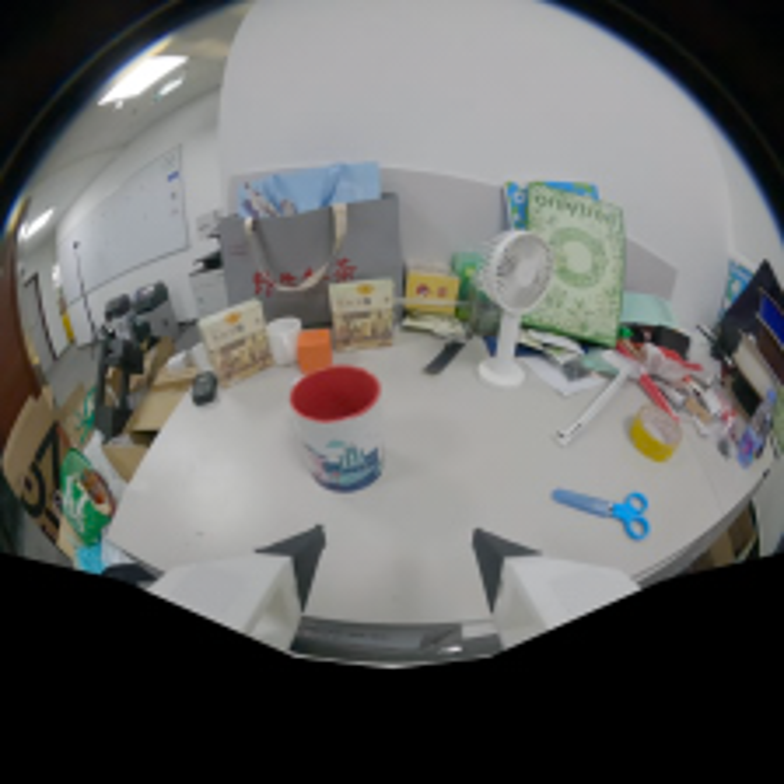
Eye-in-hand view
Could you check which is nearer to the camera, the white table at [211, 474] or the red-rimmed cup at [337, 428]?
the red-rimmed cup
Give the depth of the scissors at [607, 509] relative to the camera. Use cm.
23.7 centimeters
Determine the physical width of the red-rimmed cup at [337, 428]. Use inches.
2.7 inches
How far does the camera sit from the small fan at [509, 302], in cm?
34.9 centimeters
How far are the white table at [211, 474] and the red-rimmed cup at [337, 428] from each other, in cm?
18.9 centimeters
